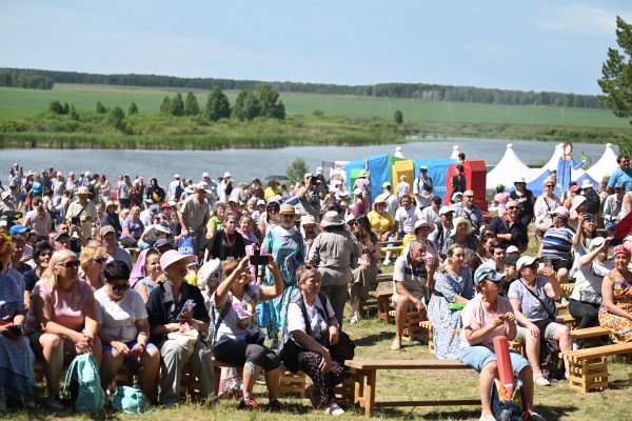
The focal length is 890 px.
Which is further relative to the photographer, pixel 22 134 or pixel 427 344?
pixel 22 134

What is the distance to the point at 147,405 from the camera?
680 centimetres

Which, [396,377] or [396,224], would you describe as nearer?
[396,377]

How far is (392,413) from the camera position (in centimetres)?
727

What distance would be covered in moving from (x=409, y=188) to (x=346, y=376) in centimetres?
1445

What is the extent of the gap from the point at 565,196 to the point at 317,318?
13.9 m

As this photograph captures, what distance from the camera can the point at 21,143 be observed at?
258 feet

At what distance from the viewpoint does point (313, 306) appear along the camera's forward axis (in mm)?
7426

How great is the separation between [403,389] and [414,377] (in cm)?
58

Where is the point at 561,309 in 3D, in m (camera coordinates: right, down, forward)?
(3.16, 1.28, 11.48)

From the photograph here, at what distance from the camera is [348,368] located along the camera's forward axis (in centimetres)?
736

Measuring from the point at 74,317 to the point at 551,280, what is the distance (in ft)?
15.6

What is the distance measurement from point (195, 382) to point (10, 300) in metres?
1.58

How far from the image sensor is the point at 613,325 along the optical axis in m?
9.04

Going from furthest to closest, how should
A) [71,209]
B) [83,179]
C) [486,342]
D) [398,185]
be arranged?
[83,179]
[398,185]
[71,209]
[486,342]

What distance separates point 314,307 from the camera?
7.43 meters

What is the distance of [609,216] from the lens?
16.0 meters

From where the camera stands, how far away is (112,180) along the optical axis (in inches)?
2010

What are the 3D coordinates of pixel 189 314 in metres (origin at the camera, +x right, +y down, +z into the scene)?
(-1.02, 0.83, 7.17)

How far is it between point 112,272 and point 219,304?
89 cm

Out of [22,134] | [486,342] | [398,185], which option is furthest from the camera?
[22,134]

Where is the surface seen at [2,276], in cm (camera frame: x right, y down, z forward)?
(-236, 49, 672)
